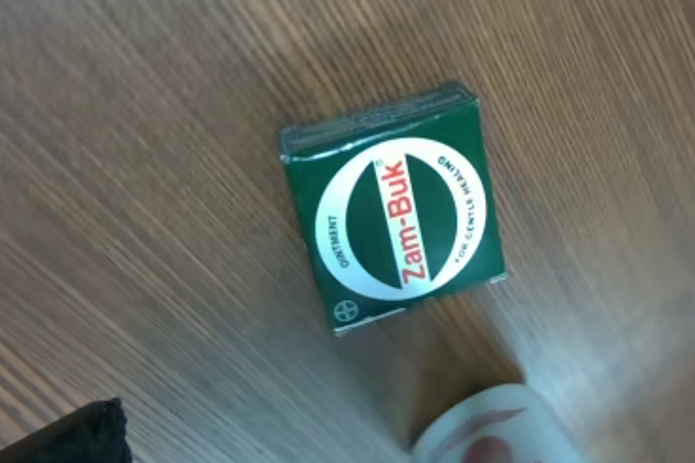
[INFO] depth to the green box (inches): 7
